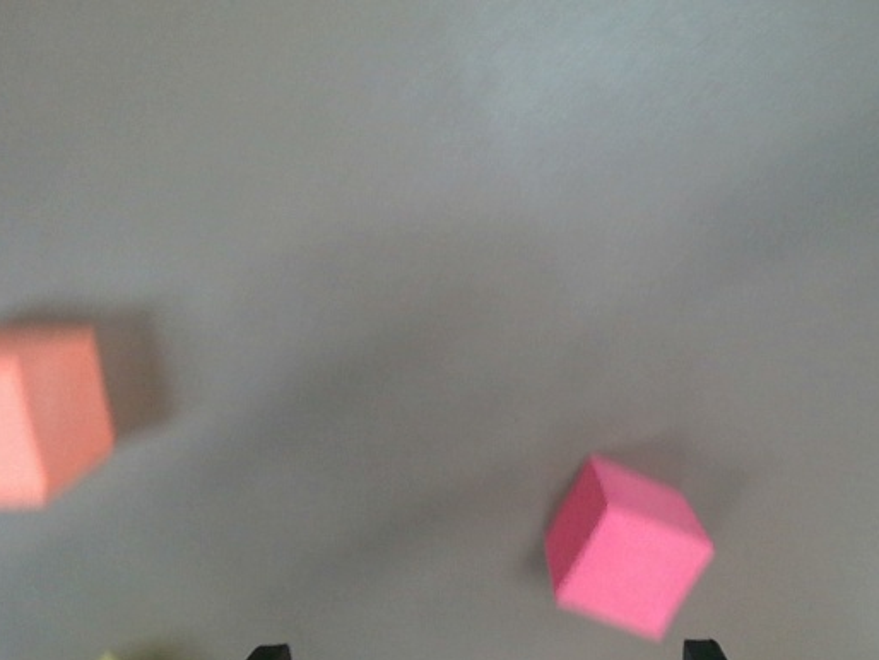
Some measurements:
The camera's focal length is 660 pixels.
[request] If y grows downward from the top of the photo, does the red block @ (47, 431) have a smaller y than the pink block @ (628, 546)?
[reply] yes
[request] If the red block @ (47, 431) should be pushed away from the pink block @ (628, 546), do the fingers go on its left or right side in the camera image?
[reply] right
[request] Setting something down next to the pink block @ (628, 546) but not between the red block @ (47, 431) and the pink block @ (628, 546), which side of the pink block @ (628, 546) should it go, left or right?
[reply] right
